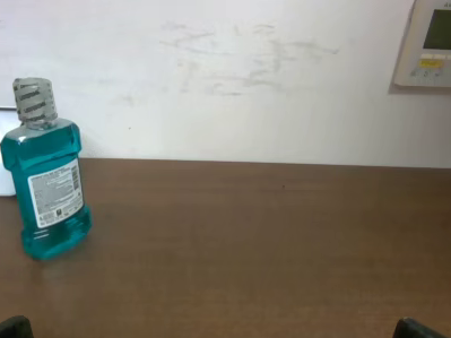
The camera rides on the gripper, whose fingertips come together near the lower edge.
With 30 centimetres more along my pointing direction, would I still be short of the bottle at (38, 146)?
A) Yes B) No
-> B)
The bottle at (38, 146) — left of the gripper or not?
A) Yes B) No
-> A)
